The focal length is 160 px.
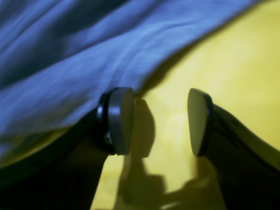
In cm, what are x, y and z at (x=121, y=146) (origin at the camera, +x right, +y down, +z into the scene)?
(-1.0, 2.3, 9.1)

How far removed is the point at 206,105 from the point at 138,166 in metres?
0.074

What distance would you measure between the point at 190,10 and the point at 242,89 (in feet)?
0.269

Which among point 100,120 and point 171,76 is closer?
point 100,120

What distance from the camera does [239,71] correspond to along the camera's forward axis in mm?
112

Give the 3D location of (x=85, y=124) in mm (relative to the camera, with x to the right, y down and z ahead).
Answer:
(-27, 10, 82)

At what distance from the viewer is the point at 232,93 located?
0.111m

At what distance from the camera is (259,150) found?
0.177ft

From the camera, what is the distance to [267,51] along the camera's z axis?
0.109m

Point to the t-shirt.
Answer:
[58, 58]

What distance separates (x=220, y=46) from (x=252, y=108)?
55 mm

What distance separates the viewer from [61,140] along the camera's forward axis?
0.073 meters

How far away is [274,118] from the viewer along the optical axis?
0.322 feet

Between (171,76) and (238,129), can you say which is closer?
(238,129)

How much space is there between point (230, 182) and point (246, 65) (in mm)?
88

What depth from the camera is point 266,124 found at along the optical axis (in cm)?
9.9

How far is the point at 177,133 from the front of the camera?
0.119 meters
